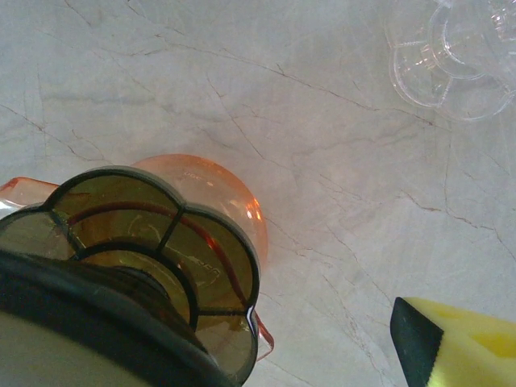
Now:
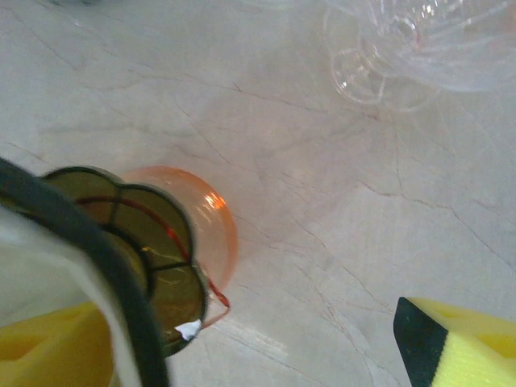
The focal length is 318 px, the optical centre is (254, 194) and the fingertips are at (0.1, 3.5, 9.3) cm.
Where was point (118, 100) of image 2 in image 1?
[140, 69]
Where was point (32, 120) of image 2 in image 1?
[35, 82]
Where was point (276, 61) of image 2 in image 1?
[329, 45]
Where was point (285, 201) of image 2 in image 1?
[320, 205]
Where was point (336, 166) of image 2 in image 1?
[380, 172]
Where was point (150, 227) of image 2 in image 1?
[198, 246]
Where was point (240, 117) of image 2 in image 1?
[280, 105]
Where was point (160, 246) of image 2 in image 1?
[209, 272]
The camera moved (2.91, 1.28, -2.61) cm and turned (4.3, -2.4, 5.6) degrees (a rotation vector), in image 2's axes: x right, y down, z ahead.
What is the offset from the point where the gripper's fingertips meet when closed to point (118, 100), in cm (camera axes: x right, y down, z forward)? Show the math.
In image 1: (140, 69)
Lens distortion: small
With the camera's turn undone = (140, 69) rotated by (-4.3, 2.4, -5.6) degrees = (147, 108)
Disparity in x = 147 - 118 = 29 px
Pixels from centre = 147 - 254 = -107 px
Depth = (focal length × move right - pixels from centre × move ahead) / disparity = (318 × 2.91 - (-107) × (-2.61)) / 29 = (925.38 - 279.27) / 29 = 646.11 / 29 = 22.3 cm
Right of the camera = (x - centre x) × depth / focal length = (118 - 254) × 22.3 / 318 = -9.5 cm
Down from the camera = (y - centre y) × depth / focal length = (100 - 194) × 22.3 / 318 = -6.6 cm
From the fingertips = (right, down, depth) - fingertips = (-9.5, -6.6, 22.3) - (0.1, 3.5, 9.3) = (-9.6, -10.1, 13.0) cm
Would closing now pinch that exact spot? no
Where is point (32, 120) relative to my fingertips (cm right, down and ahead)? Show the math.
In image 1: (35, 82)
Lens distortion: small
With the camera's turn undone = (35, 82) rotated by (-4.3, 2.4, -5.6) degrees = (50, 131)
Disparity in x = 50 - 32 = 18 px
Pixels from centre = 50 - 254 = -204 px
Depth = (focal length × move right - pixels from centre × move ahead) / disparity = (318 × 2.91 - (-204) × (-2.61)) / 18 = (925.38 - 532.44) / 18 = 392.94 / 18 = 21.8 cm
Right of the camera ≈ -15.4 cm
Down from the camera ≈ -5.2 cm
From the fingertips = (right, down, depth) - fingertips = (-15.4, -5.2, 21.8) - (0.1, 3.5, 9.3) = (-15.5, -8.7, 12.5) cm
Would closing now pinch that exact spot? no
